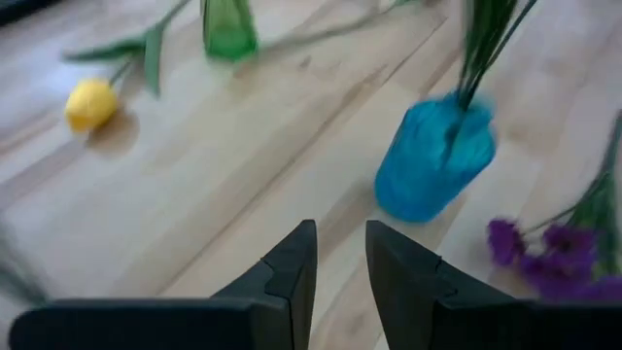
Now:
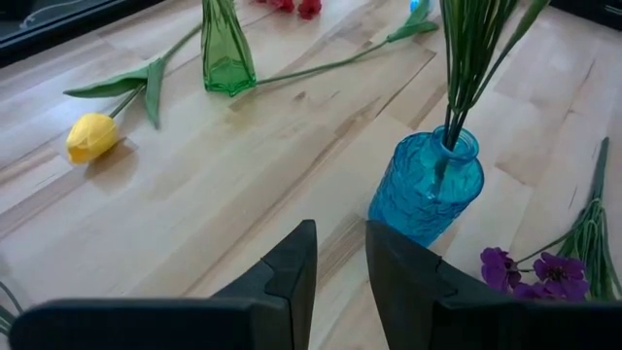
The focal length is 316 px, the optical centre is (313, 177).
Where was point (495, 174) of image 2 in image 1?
[506, 144]
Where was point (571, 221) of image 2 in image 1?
[582, 191]
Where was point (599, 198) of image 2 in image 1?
[610, 170]
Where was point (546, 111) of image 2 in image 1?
[562, 78]
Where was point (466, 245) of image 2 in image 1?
[473, 215]
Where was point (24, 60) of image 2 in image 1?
[16, 24]
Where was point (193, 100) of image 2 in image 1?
[194, 66]
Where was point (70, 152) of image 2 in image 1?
[70, 120]
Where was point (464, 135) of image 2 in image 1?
[476, 101]
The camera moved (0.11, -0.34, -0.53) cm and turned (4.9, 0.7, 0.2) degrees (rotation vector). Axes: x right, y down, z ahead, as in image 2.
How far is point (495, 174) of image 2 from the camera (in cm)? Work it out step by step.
Match in image 1: (506, 144)
Lens distortion: small
Corrected for the turn = (506, 144) rotated by (-4.9, -0.7, -0.2) degrees = (500, 171)
Disparity in x = 500 - 495 = 5 px, too small to triangulate
Depth by eye ~ 31.7 cm
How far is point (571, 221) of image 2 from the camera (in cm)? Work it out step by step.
Match in image 1: (582, 191)
Lens distortion: small
Corrected for the turn = (582, 191) rotated by (-4.9, -0.7, -0.2) degrees = (577, 217)
Disparity in x = 577 - 571 = 6 px, too small to triangulate
Depth by eye ~ 29.2 cm
